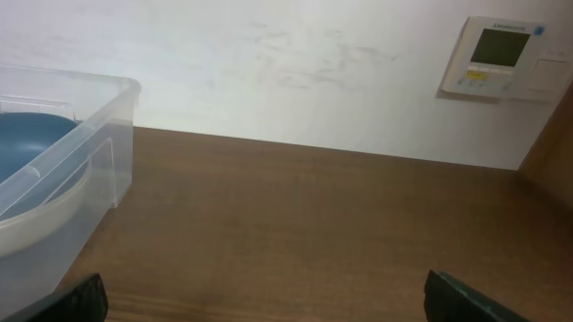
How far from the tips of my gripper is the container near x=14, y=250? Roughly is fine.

About 19 cm from the container near x=14, y=250.

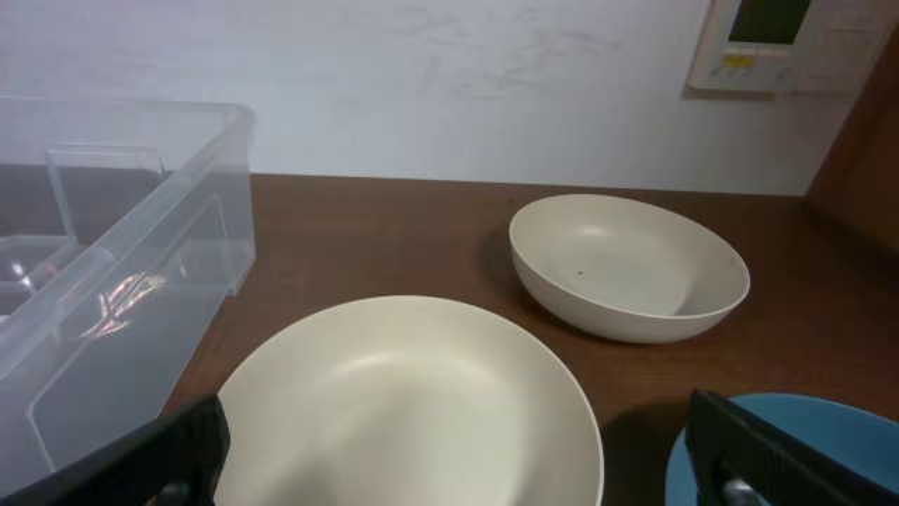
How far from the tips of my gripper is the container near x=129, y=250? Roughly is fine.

About 21 cm from the container near x=129, y=250.

